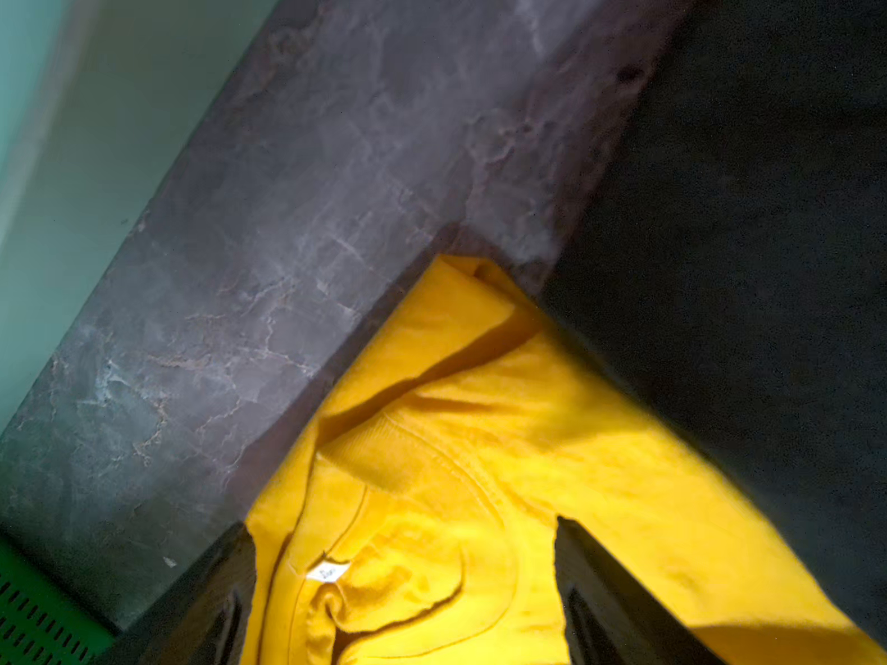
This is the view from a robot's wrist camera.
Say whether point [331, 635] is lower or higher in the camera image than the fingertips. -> lower
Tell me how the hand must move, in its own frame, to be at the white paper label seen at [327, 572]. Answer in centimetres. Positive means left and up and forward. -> 2.9, -6.1, 3.3
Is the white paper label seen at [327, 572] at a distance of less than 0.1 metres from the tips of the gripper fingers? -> yep
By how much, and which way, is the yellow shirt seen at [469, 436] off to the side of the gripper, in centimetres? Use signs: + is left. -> -1.9
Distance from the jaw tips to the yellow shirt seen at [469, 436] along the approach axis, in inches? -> 0.8
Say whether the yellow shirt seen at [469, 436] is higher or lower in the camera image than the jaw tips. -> higher
